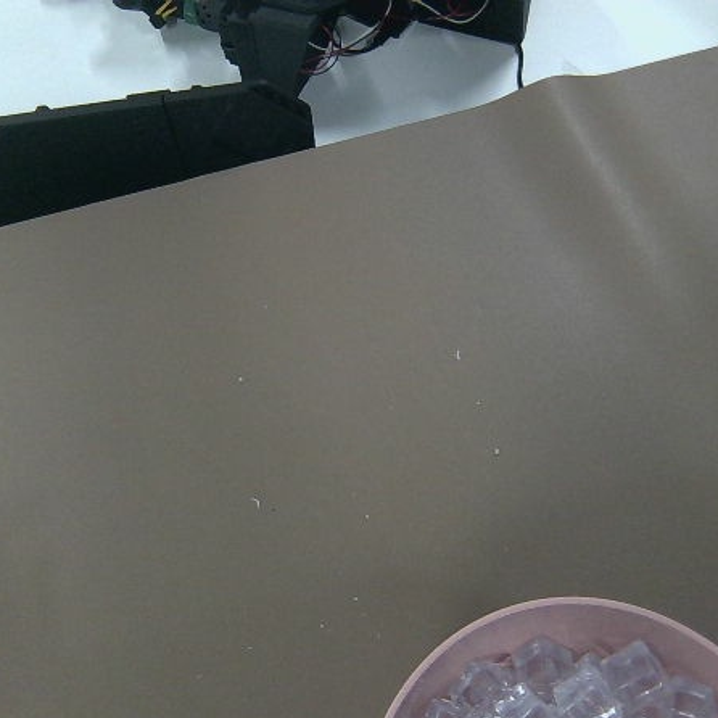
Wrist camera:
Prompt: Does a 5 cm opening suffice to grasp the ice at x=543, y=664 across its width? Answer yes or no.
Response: Yes.

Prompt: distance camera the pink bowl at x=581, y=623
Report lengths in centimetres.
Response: Around 36.4 cm.

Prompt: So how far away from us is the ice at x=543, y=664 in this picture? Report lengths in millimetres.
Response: Around 376 mm.

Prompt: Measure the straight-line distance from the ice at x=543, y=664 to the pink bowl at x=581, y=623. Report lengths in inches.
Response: Around 1.2 in.

